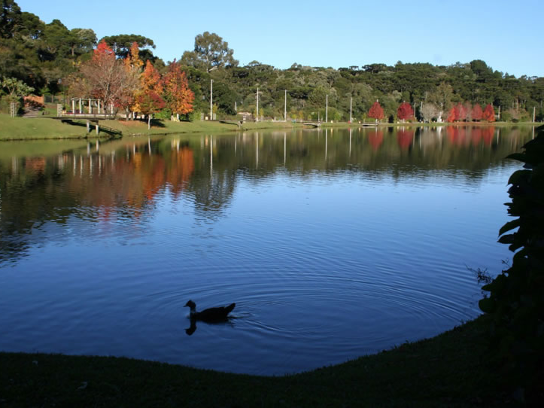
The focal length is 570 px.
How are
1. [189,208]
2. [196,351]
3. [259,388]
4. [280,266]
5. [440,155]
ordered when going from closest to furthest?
[259,388] → [196,351] → [280,266] → [189,208] → [440,155]

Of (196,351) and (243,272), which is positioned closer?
(196,351)

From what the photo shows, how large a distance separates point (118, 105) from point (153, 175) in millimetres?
40512

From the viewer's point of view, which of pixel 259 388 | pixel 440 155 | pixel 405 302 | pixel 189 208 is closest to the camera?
pixel 259 388

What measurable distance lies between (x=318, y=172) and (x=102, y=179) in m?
13.9

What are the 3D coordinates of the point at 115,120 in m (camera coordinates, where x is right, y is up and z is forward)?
(-19.69, 10.46, 71.67)

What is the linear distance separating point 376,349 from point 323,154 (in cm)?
4047

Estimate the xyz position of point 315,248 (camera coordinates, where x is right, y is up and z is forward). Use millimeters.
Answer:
(1287, -1299, 16874)

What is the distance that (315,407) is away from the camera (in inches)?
232

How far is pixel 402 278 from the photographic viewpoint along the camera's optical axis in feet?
46.6

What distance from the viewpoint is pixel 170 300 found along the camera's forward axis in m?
12.4

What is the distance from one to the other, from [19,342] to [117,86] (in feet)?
205

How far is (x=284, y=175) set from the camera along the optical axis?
34948mm

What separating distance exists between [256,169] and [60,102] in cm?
5092

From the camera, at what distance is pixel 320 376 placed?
7.86 meters

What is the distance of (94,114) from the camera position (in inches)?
2592

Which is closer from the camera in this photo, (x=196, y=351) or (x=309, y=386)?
(x=309, y=386)

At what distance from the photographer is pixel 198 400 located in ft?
19.9

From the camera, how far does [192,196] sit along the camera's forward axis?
26.0m

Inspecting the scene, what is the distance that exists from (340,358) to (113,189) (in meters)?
19.9

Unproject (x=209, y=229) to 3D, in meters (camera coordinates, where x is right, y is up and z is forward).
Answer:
(-2.09, -0.87, 19.09)

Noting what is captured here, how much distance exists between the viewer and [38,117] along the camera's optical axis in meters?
62.0

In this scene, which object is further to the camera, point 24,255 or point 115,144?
point 115,144
